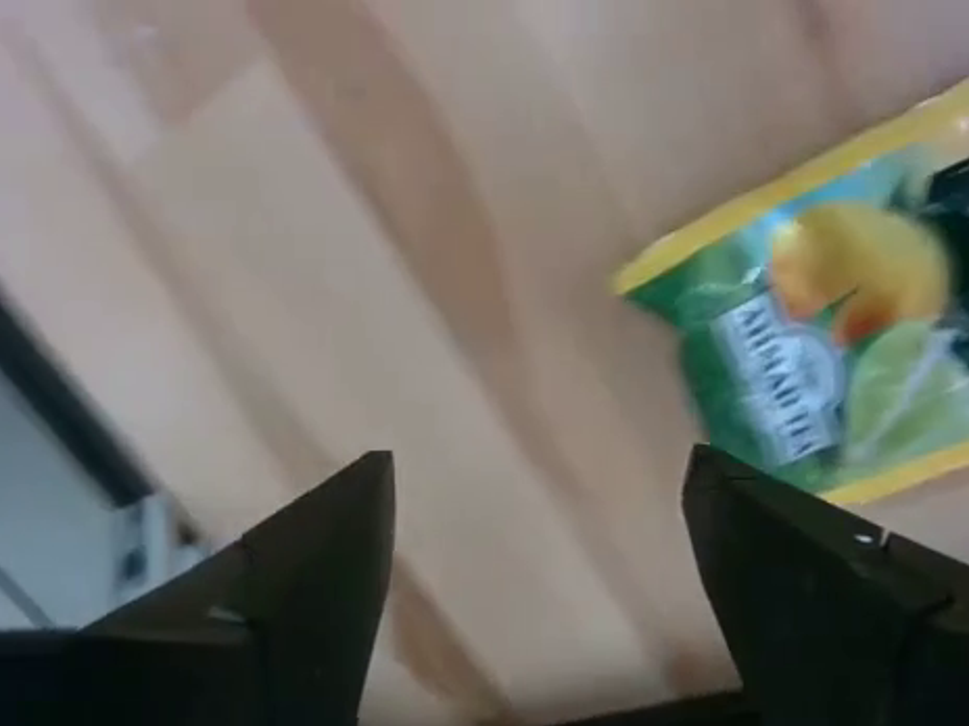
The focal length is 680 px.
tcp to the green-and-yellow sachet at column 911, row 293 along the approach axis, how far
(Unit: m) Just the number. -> 0.019
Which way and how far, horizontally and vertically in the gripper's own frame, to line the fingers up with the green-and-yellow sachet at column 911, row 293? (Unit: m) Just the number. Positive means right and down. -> 0.062, -0.027
